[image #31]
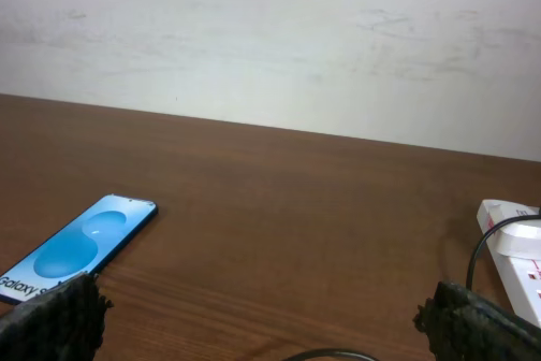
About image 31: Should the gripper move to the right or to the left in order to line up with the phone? Left
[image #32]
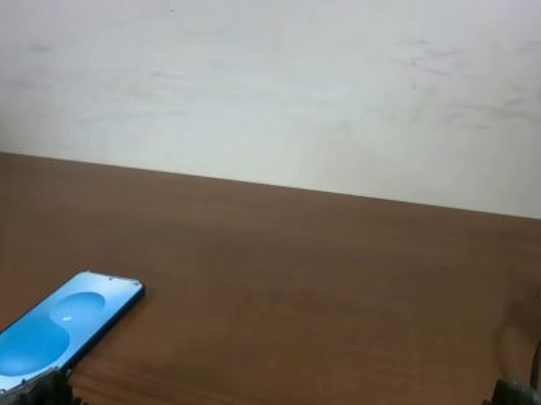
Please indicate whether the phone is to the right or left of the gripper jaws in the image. Left
